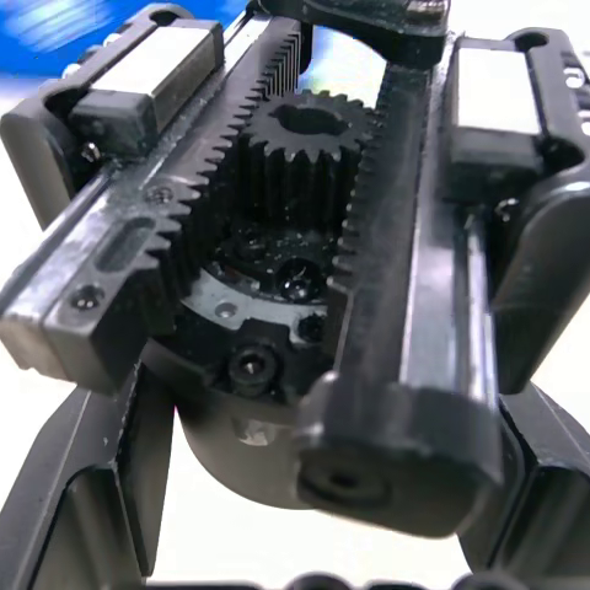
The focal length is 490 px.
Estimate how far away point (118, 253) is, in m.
0.061
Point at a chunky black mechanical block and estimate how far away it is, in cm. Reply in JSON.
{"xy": [301, 205], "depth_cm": 7.3}
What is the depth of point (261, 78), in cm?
7.7
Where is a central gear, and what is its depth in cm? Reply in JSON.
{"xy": [301, 140], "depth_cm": 7.0}
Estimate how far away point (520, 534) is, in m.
0.067
